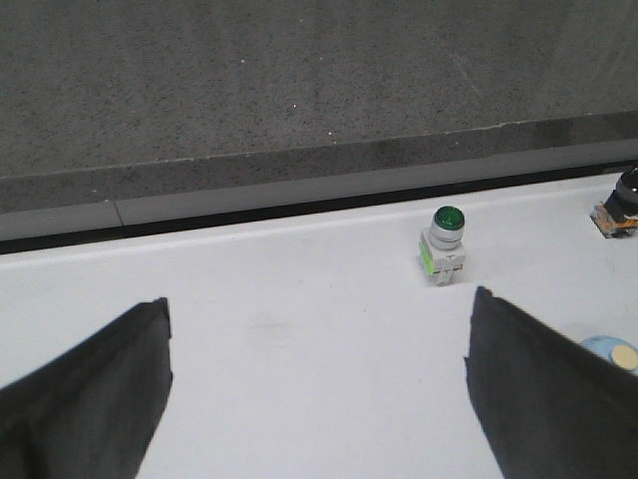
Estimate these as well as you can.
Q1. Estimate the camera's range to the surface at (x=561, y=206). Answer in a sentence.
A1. The z-distance from the camera to the surface at (x=561, y=206) is 20.8 in.

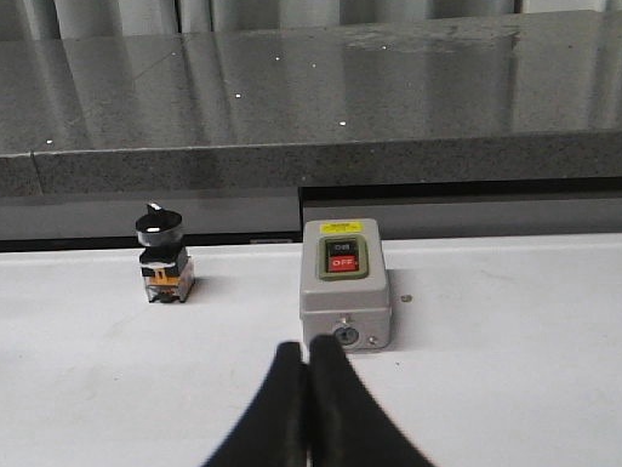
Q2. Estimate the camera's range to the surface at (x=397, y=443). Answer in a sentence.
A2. The z-distance from the camera to the surface at (x=397, y=443) is 3.1 in.

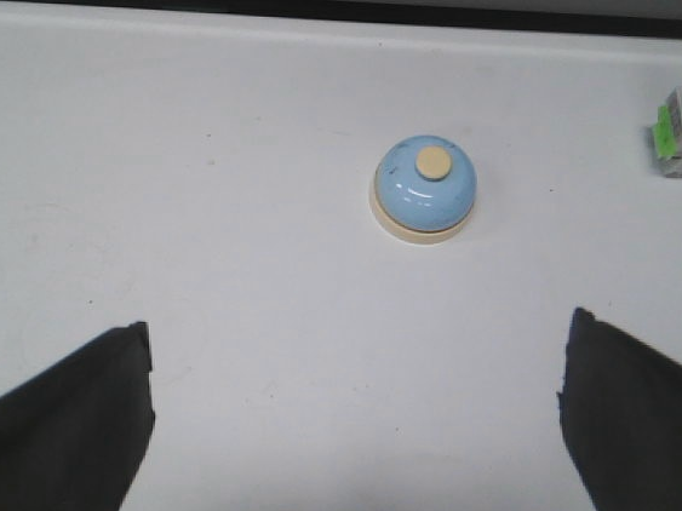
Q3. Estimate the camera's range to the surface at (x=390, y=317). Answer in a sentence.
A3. The z-distance from the camera to the surface at (x=390, y=317) is 13.1 in.

